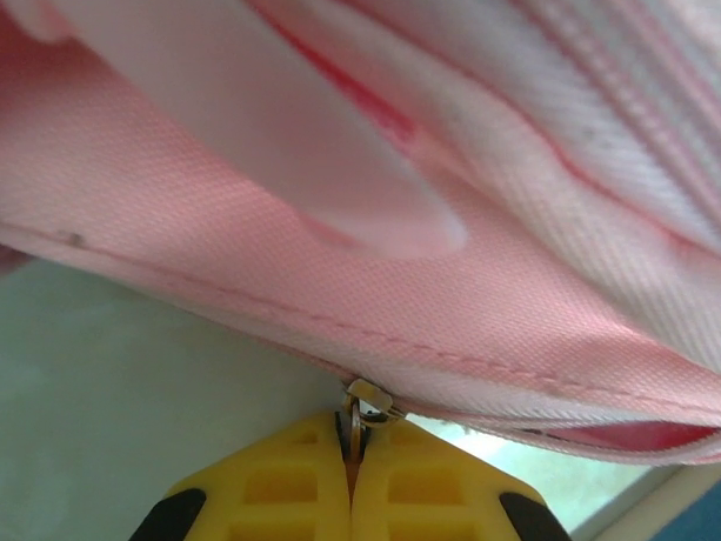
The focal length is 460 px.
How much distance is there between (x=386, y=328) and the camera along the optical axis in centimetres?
6.8

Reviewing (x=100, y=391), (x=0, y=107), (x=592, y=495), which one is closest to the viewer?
(x=0, y=107)

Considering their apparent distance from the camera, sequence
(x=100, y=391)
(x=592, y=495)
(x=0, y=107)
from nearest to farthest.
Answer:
(x=0, y=107)
(x=100, y=391)
(x=592, y=495)

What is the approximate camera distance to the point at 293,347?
0.076m

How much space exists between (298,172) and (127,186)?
0.024m

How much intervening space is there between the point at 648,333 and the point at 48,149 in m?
0.088

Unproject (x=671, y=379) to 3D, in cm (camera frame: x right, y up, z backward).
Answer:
(4.7, -1.6, -7.1)

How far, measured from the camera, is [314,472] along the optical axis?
2.77 inches

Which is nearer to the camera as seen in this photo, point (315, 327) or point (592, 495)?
point (315, 327)

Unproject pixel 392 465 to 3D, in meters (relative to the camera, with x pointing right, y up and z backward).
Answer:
(0.005, -0.030, -0.072)

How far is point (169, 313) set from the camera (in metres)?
0.085

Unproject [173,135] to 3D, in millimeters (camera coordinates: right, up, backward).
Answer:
(-25, 18, -62)

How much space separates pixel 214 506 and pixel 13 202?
4.9 centimetres

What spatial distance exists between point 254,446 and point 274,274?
31 millimetres

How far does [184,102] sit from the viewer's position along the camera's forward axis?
0.059 meters

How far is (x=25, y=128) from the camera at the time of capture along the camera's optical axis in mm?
60

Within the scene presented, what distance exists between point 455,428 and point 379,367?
0.135ft

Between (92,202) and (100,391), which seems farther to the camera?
(100,391)

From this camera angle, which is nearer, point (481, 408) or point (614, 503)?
point (481, 408)

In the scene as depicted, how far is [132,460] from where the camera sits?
84 millimetres

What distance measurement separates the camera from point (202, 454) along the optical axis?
8.8cm

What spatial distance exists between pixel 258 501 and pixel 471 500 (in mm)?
31

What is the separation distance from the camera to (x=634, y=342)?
70mm
